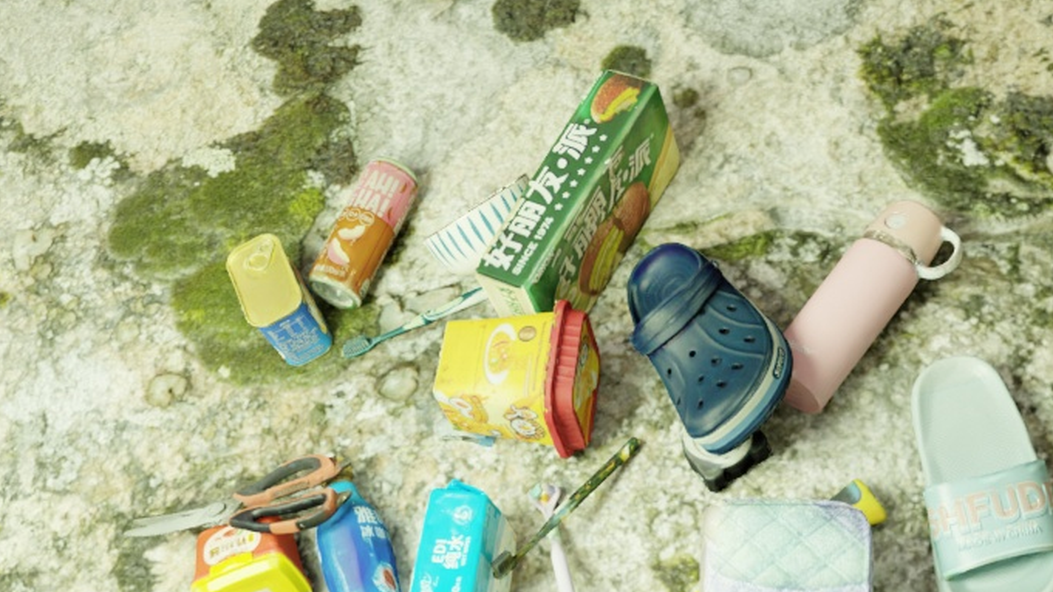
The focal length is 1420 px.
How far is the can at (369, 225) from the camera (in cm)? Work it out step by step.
Edge pixels: (399, 164), (328, 303)
True size across the line of sight ~ 15.2 cm
Size in pixels = sqrt((399 - 328)**2 + (303 - 164)**2) = 156 px
Distance from the camera = focal length * true size / size in pixels = 1420 * 15.2 / 156 = 138.4 cm
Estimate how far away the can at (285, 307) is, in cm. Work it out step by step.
Edge pixels: (244, 242), (308, 362)
True size across the line of sight ~ 13.1 cm
Size in pixels = sqrt((308 - 244)**2 + (362 - 242)**2) = 136 px
Distance from the camera = focal length * true size / size in pixels = 1420 * 13.1 / 136 = 136.8 cm
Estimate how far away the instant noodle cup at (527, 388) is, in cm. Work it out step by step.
Edge pixels: (434, 379), (599, 379)
True size across the line of sight ~ 14.3 cm
Size in pixels = 599 - 434 = 165 px
Distance from the camera = focal length * true size / size in pixels = 1420 * 14.3 / 165 = 123.1 cm
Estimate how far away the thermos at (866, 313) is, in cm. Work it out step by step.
Edge pixels: (951, 229), (786, 402)
True size across the line of sight ~ 20.3 cm
Size in pixels = sqrt((951 - 786)**2 + (402 - 229)**2) = 239 px
Distance from the camera = focal length * true size / size in pixels = 1420 * 20.3 / 239 = 120.6 cm
